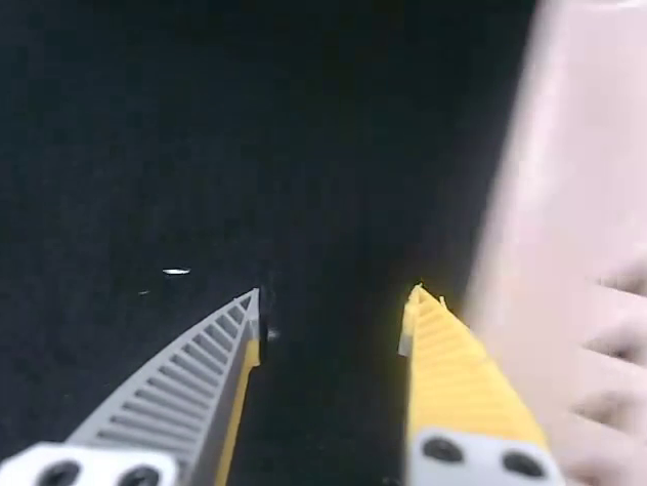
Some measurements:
[request] What's the distance from my viewpoint to the spot at pixel (51, 36) in cm? No need to be exact.
[reply] 16 cm.
[request] What's the camera's distance to the spot at pixel (422, 162) in cm? No need to be exact.
[reply] 16 cm.
[request] Give me the depth of the spot at pixel (488, 224). (in cm) No need to be exact.
[reply] 16 cm.
[request] how far away is the spot at pixel (51, 36) from the spot at pixel (422, 162)
(in cm) No need to be exact.
[reply] 14 cm.
[request] Does the spot at pixel (283, 260) sit beyond the 31 cm mark from the camera?
[reply] No.
[request] How far from the camera would you say the spot at pixel (157, 193) is in cm? No need to be exact.
[reply] 16 cm.
[request] Depth of the spot at pixel (41, 147) from the viewer in cm? No need to be exact.
[reply] 16 cm.
[request] What distance separates the spot at pixel (181, 241) from the camera in cm? No need to be exact.
[reply] 16 cm.
